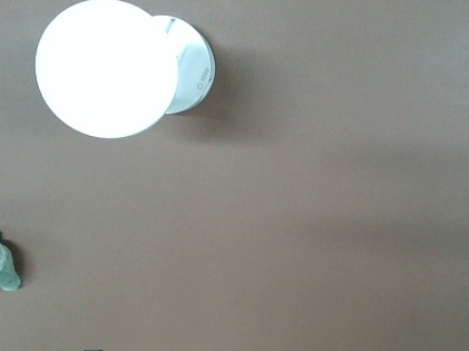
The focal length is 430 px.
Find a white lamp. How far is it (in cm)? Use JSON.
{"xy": [118, 67], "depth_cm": 35.9}
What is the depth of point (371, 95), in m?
0.570
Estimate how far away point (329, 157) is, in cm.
59.5
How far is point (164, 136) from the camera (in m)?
0.597
